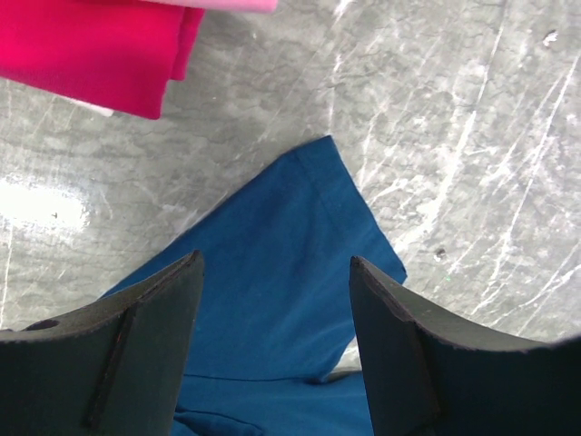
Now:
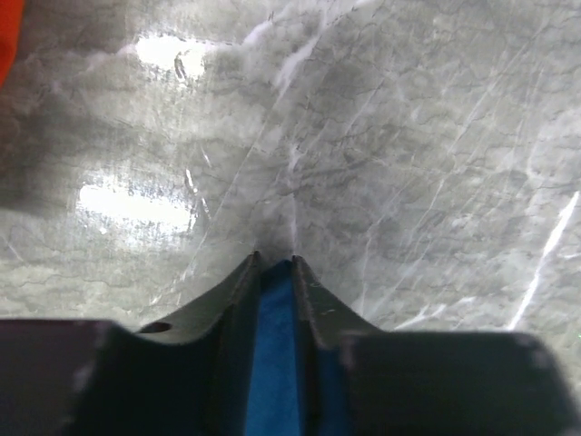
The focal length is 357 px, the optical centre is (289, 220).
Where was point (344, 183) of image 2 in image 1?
[362, 85]
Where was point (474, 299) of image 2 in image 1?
[422, 177]
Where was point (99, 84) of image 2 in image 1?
out of view
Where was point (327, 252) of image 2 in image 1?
[347, 132]
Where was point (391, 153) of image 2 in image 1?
[388, 69]
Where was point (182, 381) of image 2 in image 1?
on the gripper
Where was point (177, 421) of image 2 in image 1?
on the gripper
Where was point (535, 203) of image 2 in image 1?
[455, 115]
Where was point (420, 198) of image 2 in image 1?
[400, 102]
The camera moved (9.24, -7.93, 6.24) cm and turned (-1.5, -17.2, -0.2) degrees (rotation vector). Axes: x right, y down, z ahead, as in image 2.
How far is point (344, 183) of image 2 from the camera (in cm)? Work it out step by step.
Match in image 1: (362, 85)
Lens distortion: small
Corrected for the turn = (362, 85) rotated by (1.5, 17.2, 0.2) degrees = (487, 58)
Shift in x = 487 - 344 = 143 px
Pixels from centre = 487 - 289 = 198 px
Depth = (focal length * move right - pixels from centre * move ahead) / shift = (357 * 9.24 - 198 * 6.24) / 143 = (3298.68 - 1235.52) / 143 = 2063.16 / 143 = 14.4 cm
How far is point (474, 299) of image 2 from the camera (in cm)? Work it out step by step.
Match in image 1: (422, 177)
Lens distortion: small
Corrected for the turn = (422, 177) rotated by (1.5, 17.2, 0.2) degrees = (565, 159)
Shift in y = 159 - 299 = -140 px
Pixels from centre = 159 - 220 = -61 px
Depth = (focal length * move down - pixels from centre * move ahead) / shift = (357 * (-7.93) - (-61) * 6.24) / (-140) = (-2831.01 - (-380.64)) / (-140) = -2450.37 / (-140) = 17.5 cm
